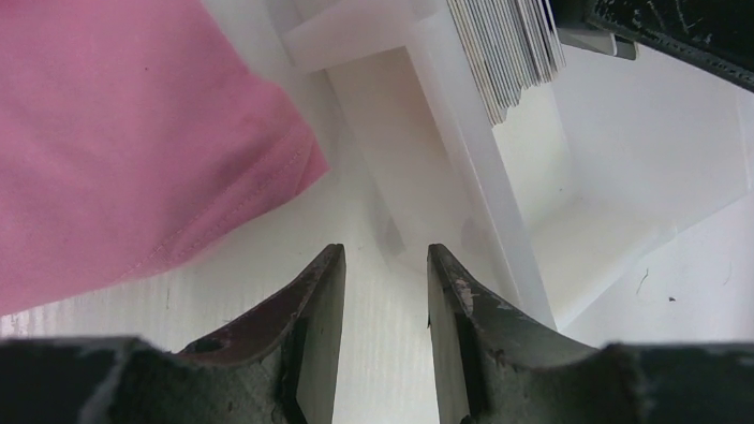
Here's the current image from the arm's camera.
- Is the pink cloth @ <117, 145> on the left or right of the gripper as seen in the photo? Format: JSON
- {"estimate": "left"}
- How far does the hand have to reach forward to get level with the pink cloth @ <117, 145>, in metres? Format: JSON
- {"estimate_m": 0.016}
